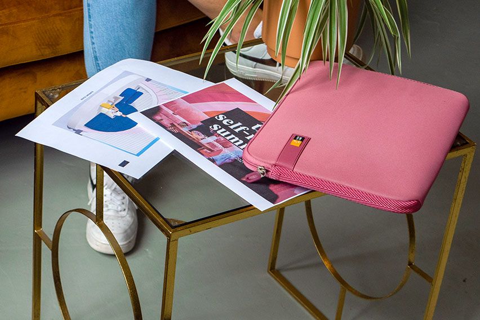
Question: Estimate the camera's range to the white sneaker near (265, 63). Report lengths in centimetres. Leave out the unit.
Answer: 186.2

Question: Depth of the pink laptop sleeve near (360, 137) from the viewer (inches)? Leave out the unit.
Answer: 61.3

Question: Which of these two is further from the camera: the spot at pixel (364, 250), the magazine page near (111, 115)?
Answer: spot at pixel (364, 250)

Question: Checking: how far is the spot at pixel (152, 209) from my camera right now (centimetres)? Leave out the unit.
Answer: 148.7

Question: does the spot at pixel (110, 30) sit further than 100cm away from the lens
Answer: yes

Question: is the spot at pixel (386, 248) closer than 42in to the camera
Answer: no

